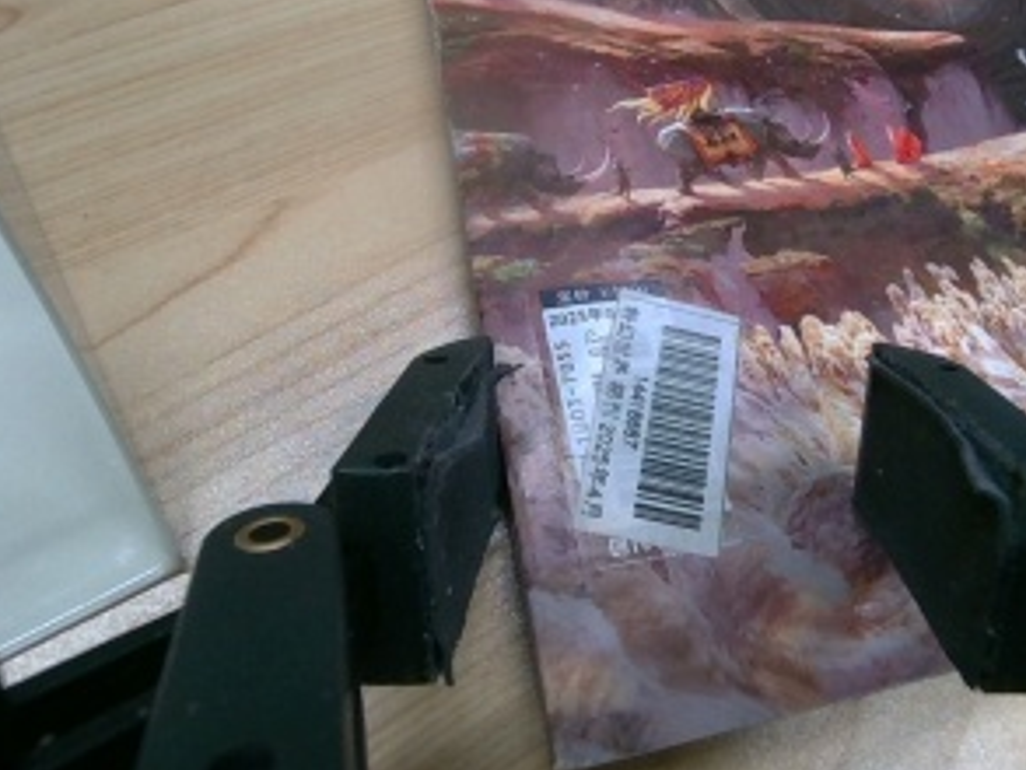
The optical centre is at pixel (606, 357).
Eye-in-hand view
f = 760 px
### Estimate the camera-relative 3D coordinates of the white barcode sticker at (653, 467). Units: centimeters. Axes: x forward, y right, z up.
(9.5, 0.6, -1.4)

